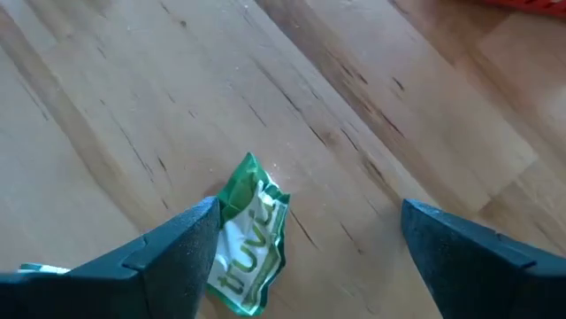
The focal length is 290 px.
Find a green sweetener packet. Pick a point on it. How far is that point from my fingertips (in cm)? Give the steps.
Where the fingertips would meet: at (316, 209), depth ~ 10.9 cm
Green sweetener packet: at (248, 265), depth ~ 9.8 cm
Ahead = object depth - fingertip depth = 9.8 - 10.9 = -1.1 cm
Right of the fingertips ~ -2.4 cm
Down from the fingertips ~ 1.7 cm
Distance = sqrt(ahead**2 + right**2 + down**2) = sqrt((-1.1)**2 + (-2.4)**2 + 1.7**2) = 3.1 cm
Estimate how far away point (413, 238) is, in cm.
9.8
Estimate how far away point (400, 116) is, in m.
0.107
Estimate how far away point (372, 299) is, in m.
0.099
